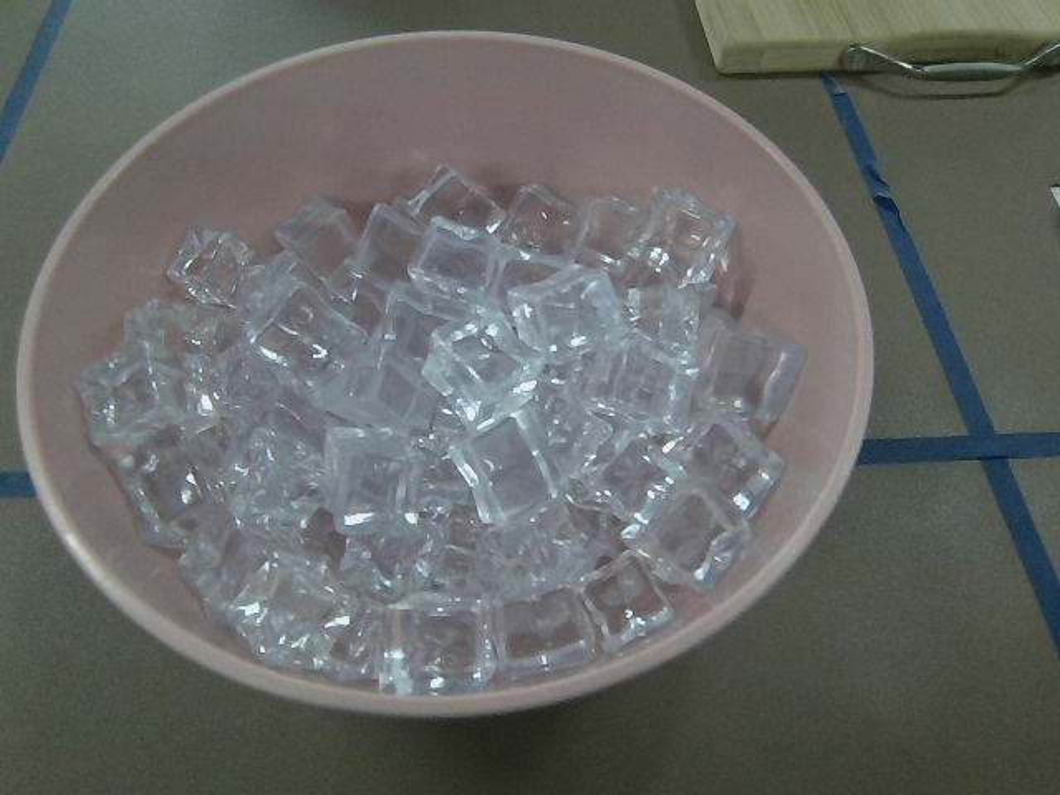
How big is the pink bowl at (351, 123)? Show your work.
Physical span ≈ 19.6 cm
Opposite edges: (19, 373), (872, 373)
Span in pixels = 872 - 19 = 853 px
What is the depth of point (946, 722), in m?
0.23
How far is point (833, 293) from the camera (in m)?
0.20
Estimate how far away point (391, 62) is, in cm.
24.6
